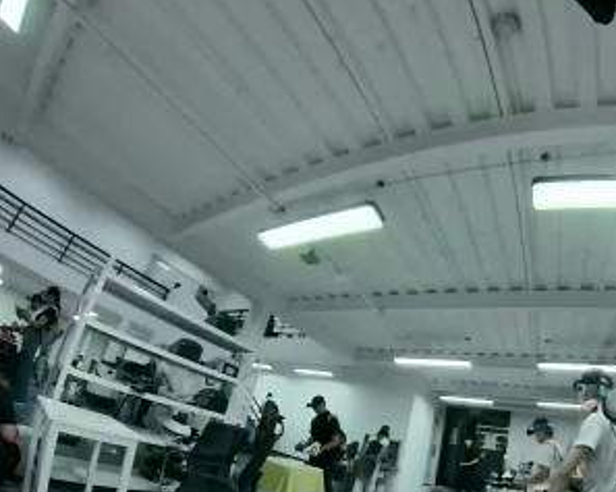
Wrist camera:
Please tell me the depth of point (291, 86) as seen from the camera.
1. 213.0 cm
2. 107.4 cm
1. 213.0 cm
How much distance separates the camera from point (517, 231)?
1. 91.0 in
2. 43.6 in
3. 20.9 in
1. 91.0 in
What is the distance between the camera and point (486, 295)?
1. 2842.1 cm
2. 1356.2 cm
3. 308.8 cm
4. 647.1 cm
3. 308.8 cm
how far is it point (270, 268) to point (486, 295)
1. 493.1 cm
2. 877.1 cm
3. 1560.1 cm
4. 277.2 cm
4. 277.2 cm
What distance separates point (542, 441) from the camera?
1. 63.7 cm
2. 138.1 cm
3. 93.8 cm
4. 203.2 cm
4. 203.2 cm
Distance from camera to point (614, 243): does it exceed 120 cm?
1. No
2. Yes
2. Yes
